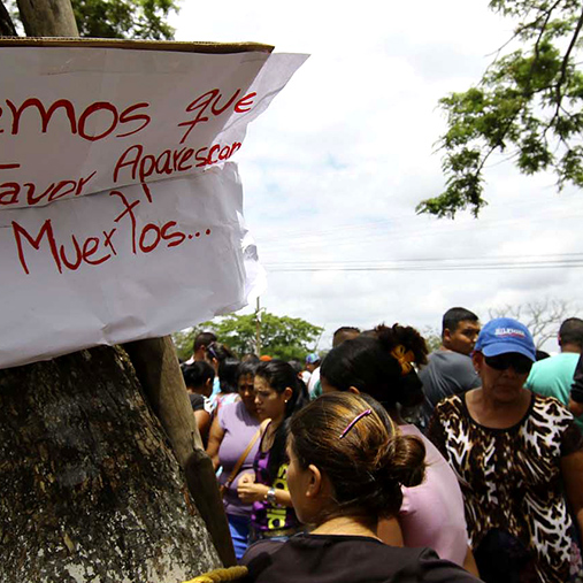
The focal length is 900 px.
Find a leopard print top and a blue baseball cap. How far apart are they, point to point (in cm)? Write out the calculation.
Leopard print top: pixel (515, 476), depth ≈ 238.5 cm
Blue baseball cap: pixel (506, 338), depth ≈ 247.0 cm
Difference across the image ≈ 35.9 cm
Depth difference = 247.0 − 238.5 = 8.5 cm
Distance = √(difference across the image² + depth difference²) = √(35.9² + 8.5²) = 36.9 cm
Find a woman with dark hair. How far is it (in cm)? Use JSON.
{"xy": [396, 390], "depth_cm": 246.0}
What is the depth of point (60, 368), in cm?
160.3
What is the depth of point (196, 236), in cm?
167.7
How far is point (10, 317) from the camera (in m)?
1.498
